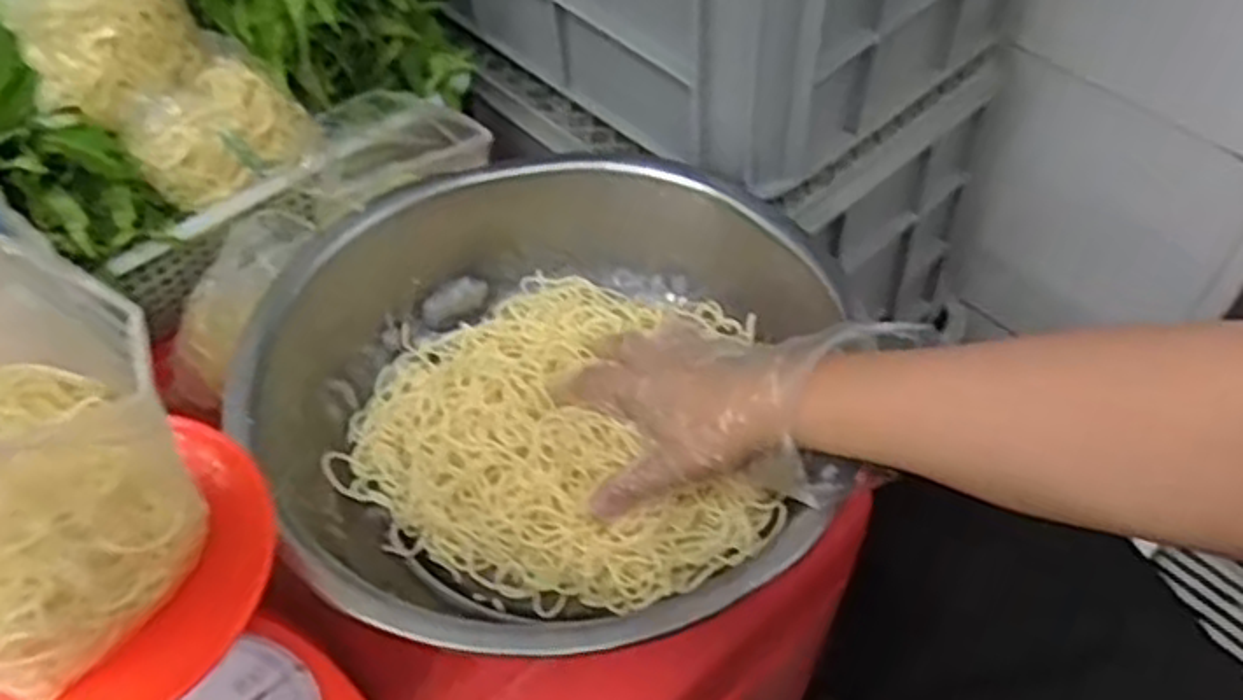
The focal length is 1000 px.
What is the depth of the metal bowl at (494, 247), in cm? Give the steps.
Edge pixels: (259, 468), (856, 468)
Physical size ≈ 37.5 cm
Apparent size = 856 - 259 = 597 px
Depth = focal length · physical size / apparent size = 1000 · 37.5 / 597 = 62.8 cm
